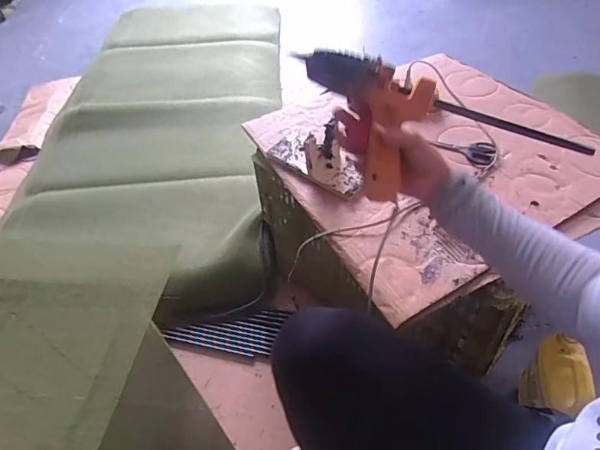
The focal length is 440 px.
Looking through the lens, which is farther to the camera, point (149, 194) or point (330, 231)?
point (149, 194)

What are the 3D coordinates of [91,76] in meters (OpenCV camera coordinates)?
(-0.747, -0.534, 1.670)

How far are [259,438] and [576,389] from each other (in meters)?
0.55

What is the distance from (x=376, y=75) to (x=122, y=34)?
1.62 m

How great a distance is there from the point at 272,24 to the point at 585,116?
50.29 inches

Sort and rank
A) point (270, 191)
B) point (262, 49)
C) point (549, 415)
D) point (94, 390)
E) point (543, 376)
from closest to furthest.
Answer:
1. point (94, 390)
2. point (549, 415)
3. point (543, 376)
4. point (270, 191)
5. point (262, 49)

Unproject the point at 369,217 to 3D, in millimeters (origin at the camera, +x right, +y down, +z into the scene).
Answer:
(115, -12, 721)

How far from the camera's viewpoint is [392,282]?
63.1 centimetres

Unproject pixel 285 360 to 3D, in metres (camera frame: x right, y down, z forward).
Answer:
(-0.014, 0.144, 0.477)

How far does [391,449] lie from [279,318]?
532mm

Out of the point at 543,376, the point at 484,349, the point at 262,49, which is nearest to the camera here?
the point at 543,376

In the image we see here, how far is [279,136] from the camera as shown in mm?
897

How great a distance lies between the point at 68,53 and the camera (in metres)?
1.98

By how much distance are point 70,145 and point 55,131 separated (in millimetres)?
107

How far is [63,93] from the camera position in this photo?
1.68 m

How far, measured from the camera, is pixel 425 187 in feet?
1.70

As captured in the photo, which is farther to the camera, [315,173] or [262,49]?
[262,49]

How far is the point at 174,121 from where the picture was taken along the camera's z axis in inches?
55.36

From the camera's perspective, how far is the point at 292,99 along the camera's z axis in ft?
5.11

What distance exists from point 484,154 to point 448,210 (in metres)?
0.35

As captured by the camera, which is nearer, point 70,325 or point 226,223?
point 70,325

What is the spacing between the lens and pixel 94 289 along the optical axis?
15.22 inches

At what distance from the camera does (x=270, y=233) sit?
40.95 inches
